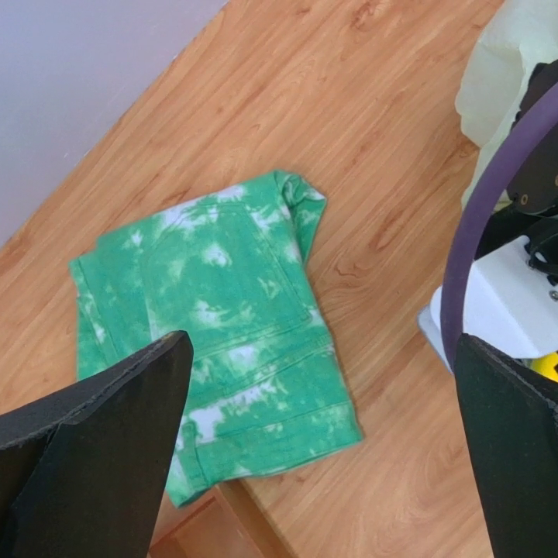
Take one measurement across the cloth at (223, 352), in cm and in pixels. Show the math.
Actual size ≈ 28.6 cm
Opposite edges: (174, 207), (265, 475)
Size in the image = √((265 - 174)² + (475 - 207)²) = 283 px
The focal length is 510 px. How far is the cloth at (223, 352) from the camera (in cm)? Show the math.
Depth = focal length · actual size / size in the image = 510 · 28.6 / 283 = 51.5 cm
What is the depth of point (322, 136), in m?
0.541
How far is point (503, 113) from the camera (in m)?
0.358
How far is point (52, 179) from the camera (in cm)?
59.5
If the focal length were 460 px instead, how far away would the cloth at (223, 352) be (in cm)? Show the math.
Depth = focal length · actual size / size in the image = 460 · 28.6 / 283 = 46.5 cm
